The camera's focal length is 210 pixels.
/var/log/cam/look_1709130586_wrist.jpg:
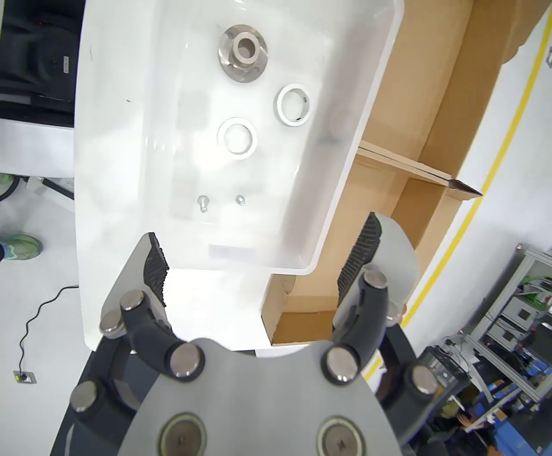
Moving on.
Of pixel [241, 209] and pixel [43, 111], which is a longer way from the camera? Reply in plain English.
Looks like pixel [43, 111].

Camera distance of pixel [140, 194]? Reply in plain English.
The depth is 262 mm.

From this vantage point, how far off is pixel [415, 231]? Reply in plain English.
Looks like 347 mm.

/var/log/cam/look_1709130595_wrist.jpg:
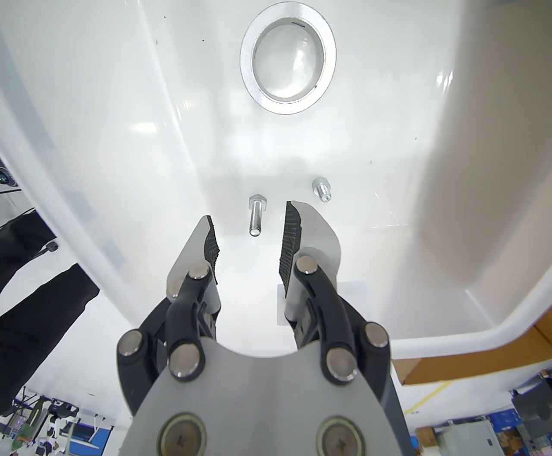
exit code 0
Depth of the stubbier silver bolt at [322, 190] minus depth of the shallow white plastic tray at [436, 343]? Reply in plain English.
Roughly 45 mm farther from the camera.

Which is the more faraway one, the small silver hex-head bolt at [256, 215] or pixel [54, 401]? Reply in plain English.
Pixel [54, 401] is further.

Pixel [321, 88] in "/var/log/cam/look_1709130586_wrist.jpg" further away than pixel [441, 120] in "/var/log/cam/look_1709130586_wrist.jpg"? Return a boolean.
false

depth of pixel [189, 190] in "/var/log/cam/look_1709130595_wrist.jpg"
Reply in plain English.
Maybe 165 mm.

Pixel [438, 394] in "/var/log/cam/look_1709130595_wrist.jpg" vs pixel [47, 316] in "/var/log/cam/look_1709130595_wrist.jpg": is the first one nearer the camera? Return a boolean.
false

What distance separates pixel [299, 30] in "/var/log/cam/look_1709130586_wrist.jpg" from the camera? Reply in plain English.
237 mm.

